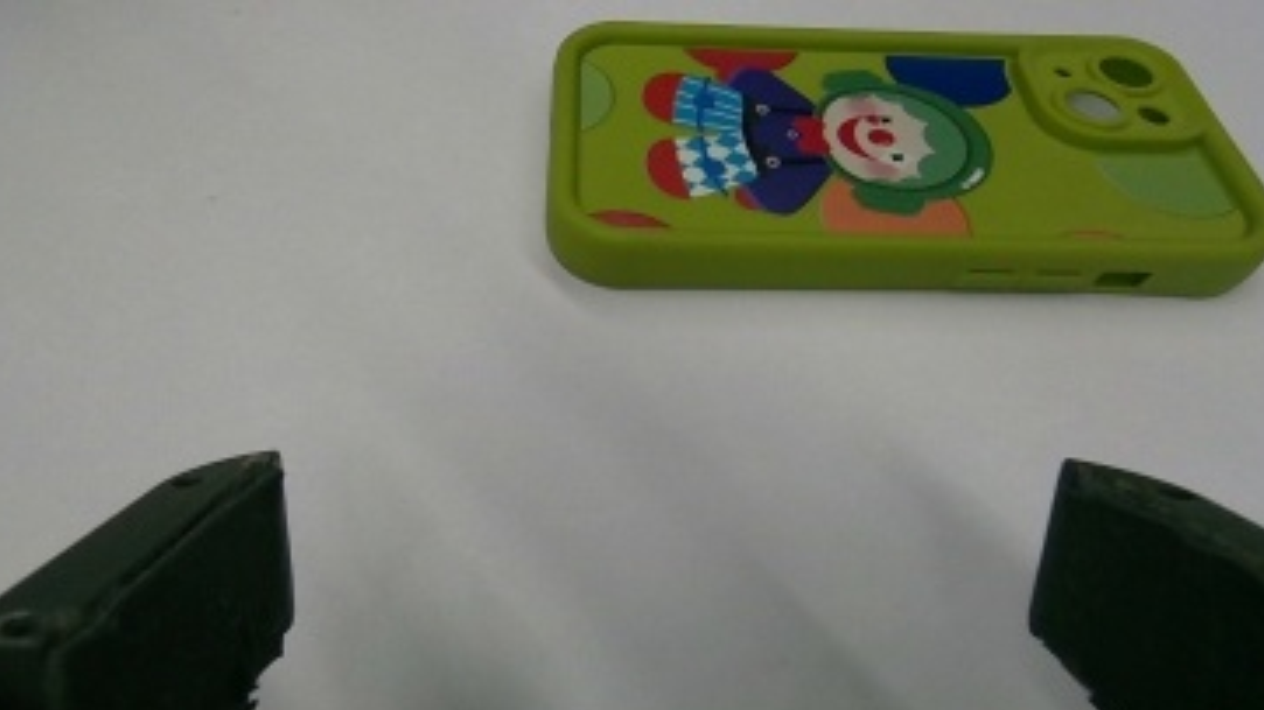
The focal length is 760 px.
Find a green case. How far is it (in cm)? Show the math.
Location: (782, 159)
Edge pixels: (552, 153), (1248, 166)
Size in pixels = √((1248 - 552)² + (166 - 153)²) = 696 px
True size ≈ 15.0 cm
Depth = focal length · true size / size in pixels = 760 · 15.0 / 696 = 16.4 cm
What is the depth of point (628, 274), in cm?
15.5
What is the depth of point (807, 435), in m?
0.14
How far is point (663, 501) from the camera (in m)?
0.13
